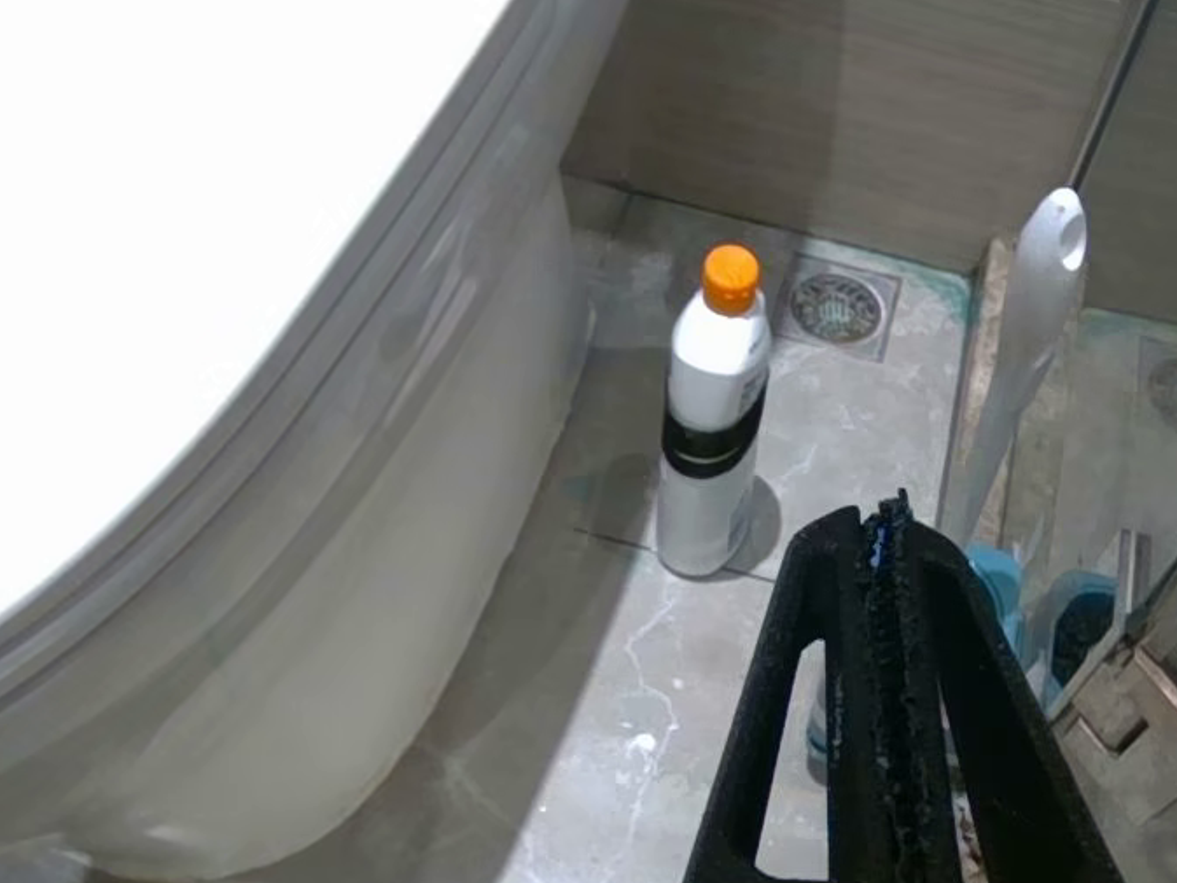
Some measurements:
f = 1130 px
> Camera distance of the toilet bowl in cm? A rough figure will do.
Approximately 34 cm.
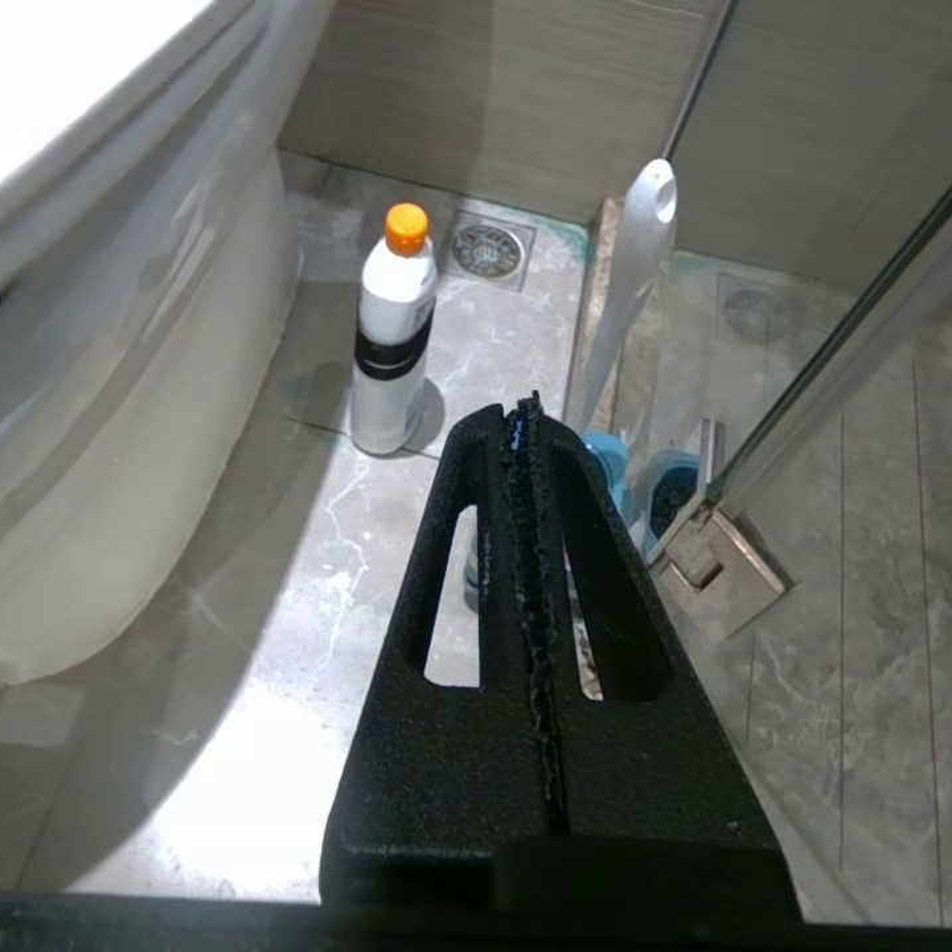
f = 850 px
> Camera distance of the cleaner in cm? A rough figure will do.
Approximately 63 cm.
